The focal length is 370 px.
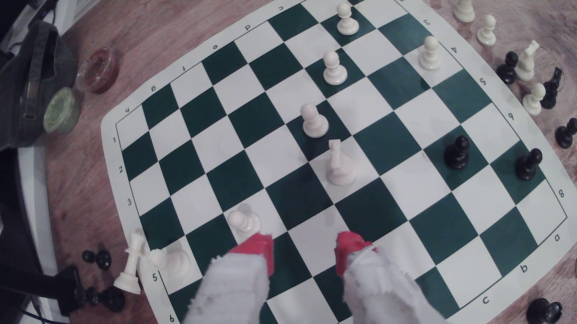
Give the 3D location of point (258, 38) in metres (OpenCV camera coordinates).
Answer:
(-0.038, -0.113, 0.299)

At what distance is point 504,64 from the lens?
0.789 ft

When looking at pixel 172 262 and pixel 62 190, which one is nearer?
pixel 172 262

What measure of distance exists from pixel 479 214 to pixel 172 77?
27.6cm

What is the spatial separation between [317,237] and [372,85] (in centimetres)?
11.6

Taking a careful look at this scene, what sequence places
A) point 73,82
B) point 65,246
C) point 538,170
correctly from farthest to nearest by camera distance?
point 73,82 → point 65,246 → point 538,170

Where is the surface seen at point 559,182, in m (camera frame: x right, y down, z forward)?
(0.192, 0.010, 0.212)

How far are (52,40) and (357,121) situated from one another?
0.375m

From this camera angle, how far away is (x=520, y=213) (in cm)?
21.5

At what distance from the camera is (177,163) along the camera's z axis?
28.0cm

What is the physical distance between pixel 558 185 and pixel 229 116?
263mm

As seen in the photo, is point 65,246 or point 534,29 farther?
point 65,246

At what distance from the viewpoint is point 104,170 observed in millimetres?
298

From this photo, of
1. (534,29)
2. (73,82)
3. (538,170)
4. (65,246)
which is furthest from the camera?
(73,82)

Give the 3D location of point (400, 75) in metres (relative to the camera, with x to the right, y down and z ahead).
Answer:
(0.072, -0.070, 0.262)

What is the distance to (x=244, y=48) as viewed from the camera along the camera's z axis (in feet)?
0.980

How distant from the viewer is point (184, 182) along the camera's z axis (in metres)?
0.274

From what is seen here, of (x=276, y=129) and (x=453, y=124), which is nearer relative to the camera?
(x=453, y=124)

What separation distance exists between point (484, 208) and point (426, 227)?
4.4cm

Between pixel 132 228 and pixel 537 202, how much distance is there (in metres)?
0.315

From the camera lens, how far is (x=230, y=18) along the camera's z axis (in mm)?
314

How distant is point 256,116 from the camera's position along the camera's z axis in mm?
276

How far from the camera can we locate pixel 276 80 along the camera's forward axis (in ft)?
0.925
